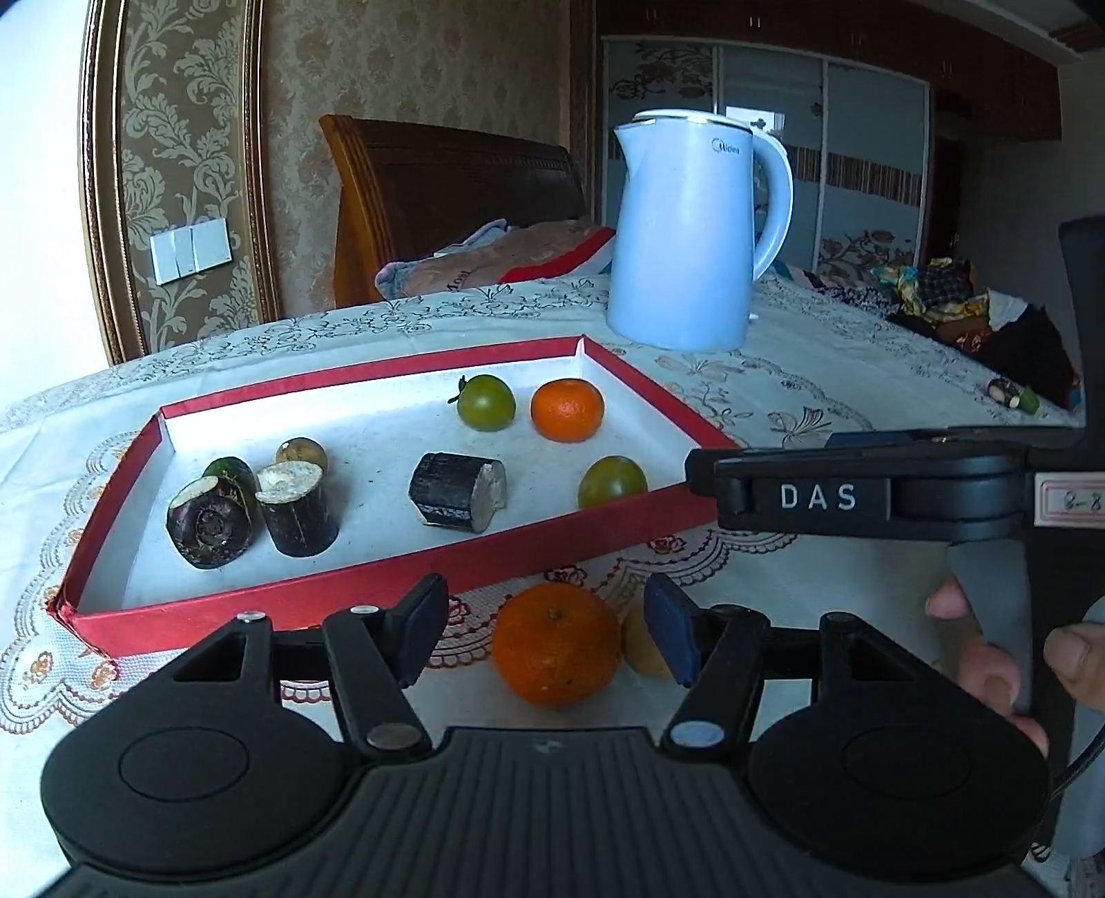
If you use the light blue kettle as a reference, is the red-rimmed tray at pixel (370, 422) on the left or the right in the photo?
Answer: Left
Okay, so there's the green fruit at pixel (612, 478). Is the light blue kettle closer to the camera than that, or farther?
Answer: Farther
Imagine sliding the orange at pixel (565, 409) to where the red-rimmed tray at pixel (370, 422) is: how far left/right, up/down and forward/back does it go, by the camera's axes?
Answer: 12.5 centimeters to the left, 0.4 centimeters down, 3.0 centimeters forward
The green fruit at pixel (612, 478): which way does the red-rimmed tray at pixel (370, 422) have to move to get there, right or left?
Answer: Right
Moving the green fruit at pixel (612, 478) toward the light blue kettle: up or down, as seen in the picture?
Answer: Up
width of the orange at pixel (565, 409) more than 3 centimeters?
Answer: Yes
